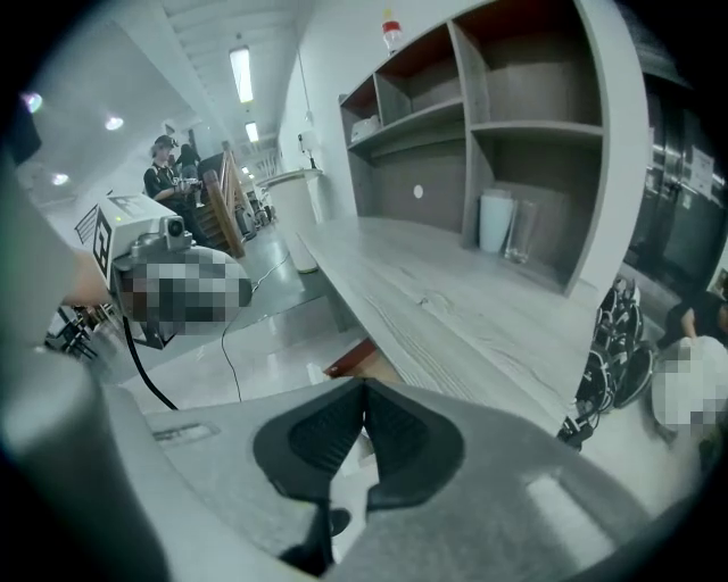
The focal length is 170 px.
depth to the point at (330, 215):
156.6 centimeters.
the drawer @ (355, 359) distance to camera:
34.3 centimeters.
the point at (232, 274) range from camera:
13.2 centimeters.
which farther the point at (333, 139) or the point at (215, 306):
The point at (333, 139).
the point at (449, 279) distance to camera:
29.6 centimeters.
